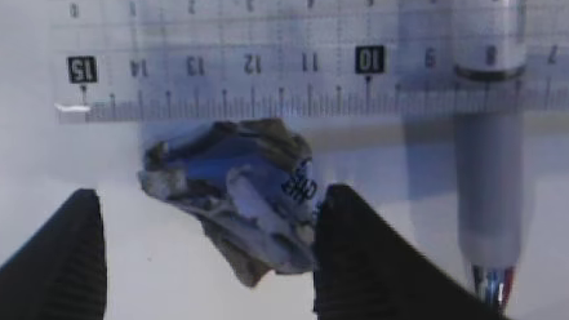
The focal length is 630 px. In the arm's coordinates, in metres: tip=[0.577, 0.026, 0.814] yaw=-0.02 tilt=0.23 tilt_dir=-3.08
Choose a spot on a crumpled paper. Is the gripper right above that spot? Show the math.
Crumpled paper: at (235, 194)
Going straight down, the gripper lands at: (205, 204)
Offset right in the picture ≈ 0.006 m
Offset up in the picture ≈ 0.004 m
Picture right, in the arm's axes = (cos(yaw), sin(yaw)) = (cos(-0.02), sin(-0.02)) = (1.000, -0.020)
Picture up, in the arm's axes = (-sin(yaw), cos(yaw)) = (0.020, 1.000)
Move = offset right * picture right + offset up * picture up = 0.006 * (1.000, -0.020) + 0.004 * (0.020, 1.000) = (0.006, 0.004) m
New position = tip + move = (0.577, 0.026) + (0.006, 0.004) = (0.583, 0.030) m
Distance to move = sqrt(0.006^2 + 0.004^2) = 0.007 m
Lined up (within 0.02 m)? 0.007 < 0.02, so yes
